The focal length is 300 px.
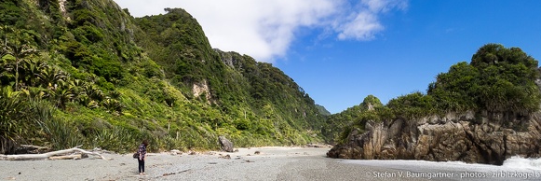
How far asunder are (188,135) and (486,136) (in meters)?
35.4

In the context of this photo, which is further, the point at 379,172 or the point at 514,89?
the point at 514,89

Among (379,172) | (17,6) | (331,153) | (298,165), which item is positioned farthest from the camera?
(17,6)

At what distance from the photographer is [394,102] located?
95.7 feet

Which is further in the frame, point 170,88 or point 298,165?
point 170,88

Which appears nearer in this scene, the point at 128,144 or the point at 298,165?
the point at 298,165

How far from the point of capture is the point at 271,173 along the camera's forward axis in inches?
554

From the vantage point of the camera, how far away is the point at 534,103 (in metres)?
25.0

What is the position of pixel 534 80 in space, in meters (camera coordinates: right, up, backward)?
(24.81, 0.92, -28.73)

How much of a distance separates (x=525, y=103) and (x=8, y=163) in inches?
1355

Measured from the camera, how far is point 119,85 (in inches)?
2210

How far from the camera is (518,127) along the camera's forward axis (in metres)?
24.2

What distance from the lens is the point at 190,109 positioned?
68.0 meters

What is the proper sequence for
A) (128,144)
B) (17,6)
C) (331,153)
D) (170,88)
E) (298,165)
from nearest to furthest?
(298,165)
(128,144)
(331,153)
(17,6)
(170,88)

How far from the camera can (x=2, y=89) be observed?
16.4 metres

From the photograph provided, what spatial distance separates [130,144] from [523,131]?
31708 millimetres

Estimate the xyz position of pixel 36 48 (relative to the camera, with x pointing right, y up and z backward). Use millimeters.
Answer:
(-33934, 6014, -43608)

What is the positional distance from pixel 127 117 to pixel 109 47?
32557mm

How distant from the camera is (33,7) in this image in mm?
56648

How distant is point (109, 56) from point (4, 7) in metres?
17.1

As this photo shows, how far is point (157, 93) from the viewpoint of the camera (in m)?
62.7

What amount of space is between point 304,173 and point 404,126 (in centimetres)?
1624

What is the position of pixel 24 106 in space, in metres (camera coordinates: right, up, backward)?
(-14.09, -0.93, -17.22)
